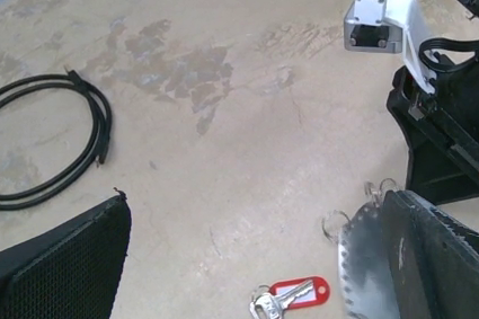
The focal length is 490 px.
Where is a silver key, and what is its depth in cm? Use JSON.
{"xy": [266, 307], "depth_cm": 37.5}
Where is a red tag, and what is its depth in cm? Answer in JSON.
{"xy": [316, 295], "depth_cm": 37.8}
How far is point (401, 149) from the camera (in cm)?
45.1
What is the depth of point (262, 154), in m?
0.455
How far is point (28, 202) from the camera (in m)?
0.430
